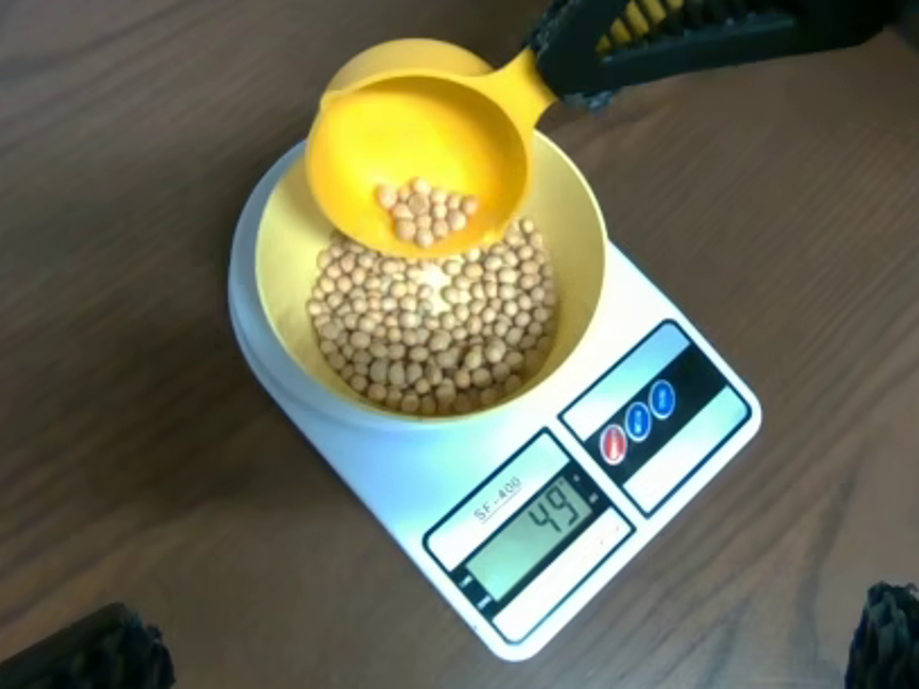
**Question:** In the approach direction, what's the distance between the fingertips and the bright yellow scoop at (425, 116) (inches)?
**Answer:** 5.9 inches

**Question:** What lateral and vertical jog brings the TCP onto the line toward the bright yellow scoop at (425, 116) (inches)?
**Answer:** 0.9 inches left; 1.9 inches up

**Question:** hmm, the scale at (561, 482)... left of my hand or right?
**Answer:** right

